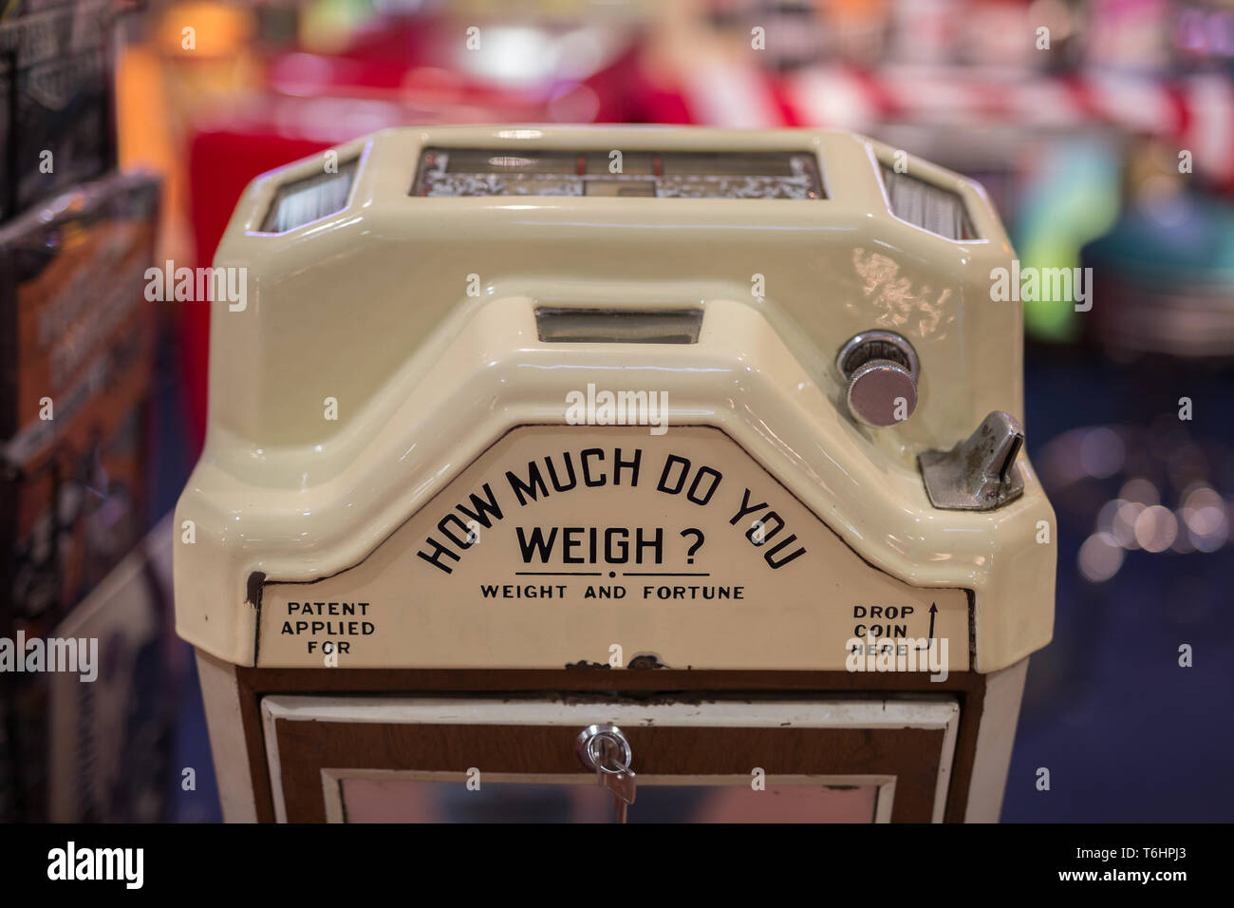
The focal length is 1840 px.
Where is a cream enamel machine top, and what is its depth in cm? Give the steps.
Position in the image: (613, 485)
Opposite edges: (188, 485), (1039, 485)
Apparent span = 1039 - 188 = 851 px
Real span ~ 35.7 cm
Depth = focal length * real span / apparent span = 1840 * 35.7 / 851 = 77.2 cm
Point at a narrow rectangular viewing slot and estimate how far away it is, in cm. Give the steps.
Position in the image: (618, 175)
Opposite edges: (419, 171), (818, 175)
Apparent span = sqrt((818 - 419)**2 + (175 - 171)**2) = 399 px
Real span ~ 18.1 cm
Depth = focal length * real span / apparent span = 1840 * 18.1 / 399 = 83.5 cm
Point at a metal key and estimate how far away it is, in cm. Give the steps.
Position in the image: (608, 763)
Opposite edges: (592, 726), (625, 821)
Apparent span = sqrt((625 - 592)**2 + (821 - 726)**2) = 101 px
Real span ~ 4.2 cm
Depth = focal length * real span / apparent span = 1840 * 4.2 / 101 = 76.5 cm
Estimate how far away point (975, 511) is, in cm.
75.4
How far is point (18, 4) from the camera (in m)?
0.886
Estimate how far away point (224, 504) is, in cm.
75.0
